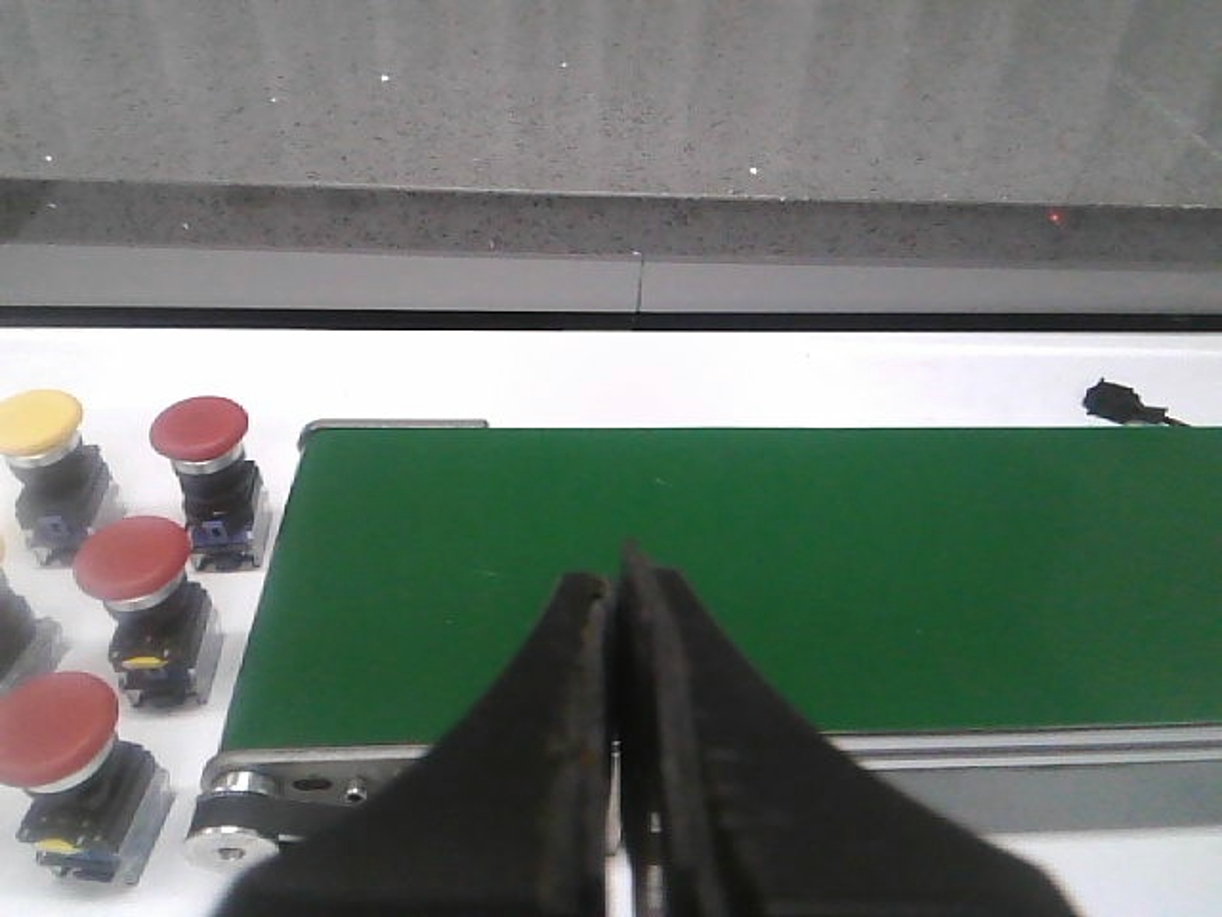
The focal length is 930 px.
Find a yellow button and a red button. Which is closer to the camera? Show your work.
Yellow button: pixel (41, 419), depth ~ 39.0 cm
Red button: pixel (58, 721), depth ~ 29.3 cm
Compare the depths: 29.3 < 39.0
Closer to the camera: red button
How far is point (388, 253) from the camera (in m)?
0.544
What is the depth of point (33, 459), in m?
0.386
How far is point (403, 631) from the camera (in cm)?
32.7
